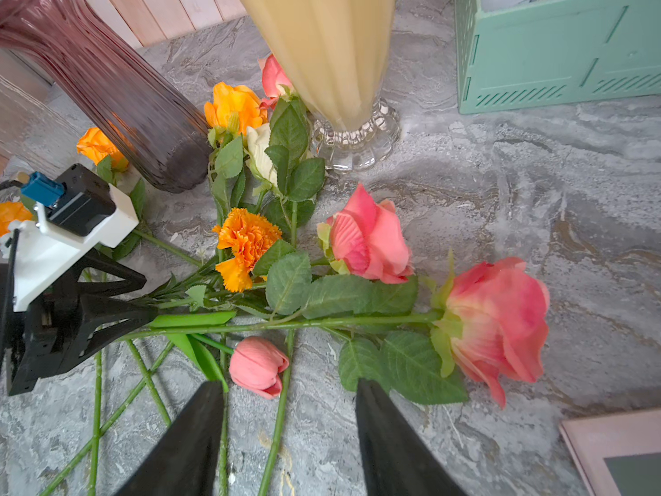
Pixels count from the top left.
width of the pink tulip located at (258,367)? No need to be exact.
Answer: 4 cm
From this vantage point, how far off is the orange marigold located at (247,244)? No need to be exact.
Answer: 24 cm
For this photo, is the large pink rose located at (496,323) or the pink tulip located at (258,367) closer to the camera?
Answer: The large pink rose
